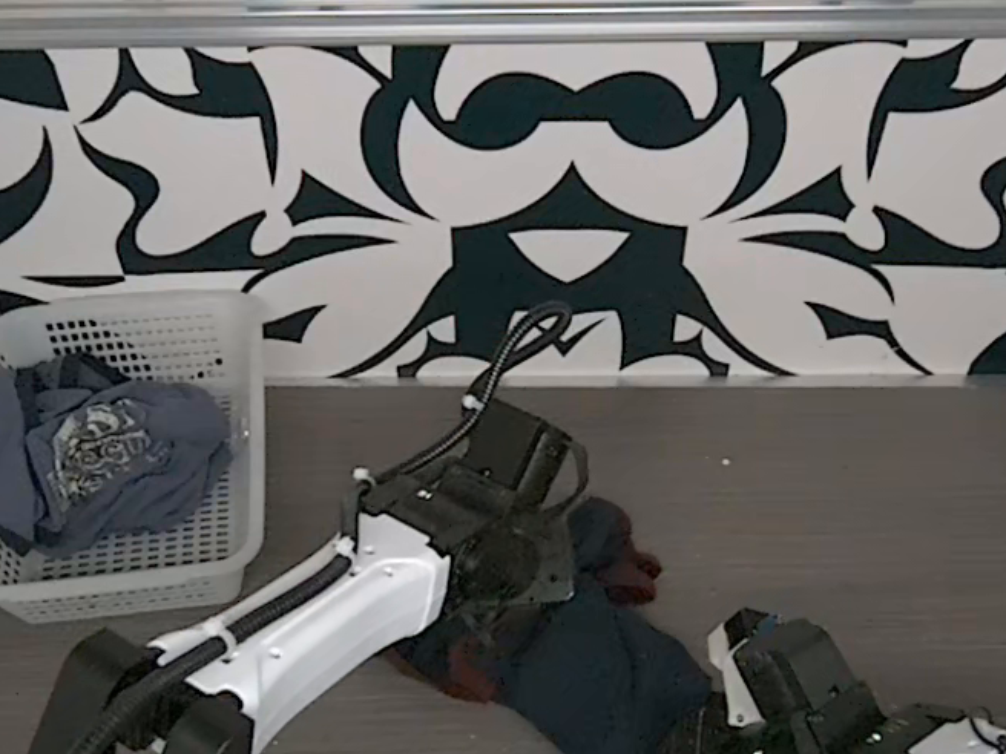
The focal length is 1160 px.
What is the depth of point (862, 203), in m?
1.122
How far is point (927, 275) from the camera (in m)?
1.192
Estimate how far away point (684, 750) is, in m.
0.844
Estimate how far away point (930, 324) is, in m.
1.231
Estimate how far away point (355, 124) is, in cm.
105.2
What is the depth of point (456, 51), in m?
0.999
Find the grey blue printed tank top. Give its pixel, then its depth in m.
(13, 448), 1.030 m
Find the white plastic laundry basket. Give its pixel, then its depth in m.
(212, 345), 1.202 m
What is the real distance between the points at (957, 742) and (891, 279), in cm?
67.1
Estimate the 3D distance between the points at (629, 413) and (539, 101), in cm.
36.4
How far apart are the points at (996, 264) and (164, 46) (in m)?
0.816
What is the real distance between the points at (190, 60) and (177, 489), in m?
0.382
